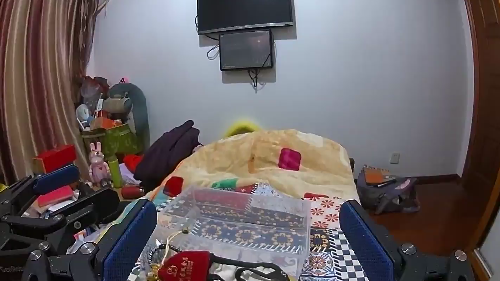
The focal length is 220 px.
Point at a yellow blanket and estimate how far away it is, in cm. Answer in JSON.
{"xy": [299, 163], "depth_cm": 82.5}
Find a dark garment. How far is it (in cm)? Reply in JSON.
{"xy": [177, 142], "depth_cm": 104.4}
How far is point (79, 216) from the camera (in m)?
0.095
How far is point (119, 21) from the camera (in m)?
1.665
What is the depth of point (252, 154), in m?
0.863
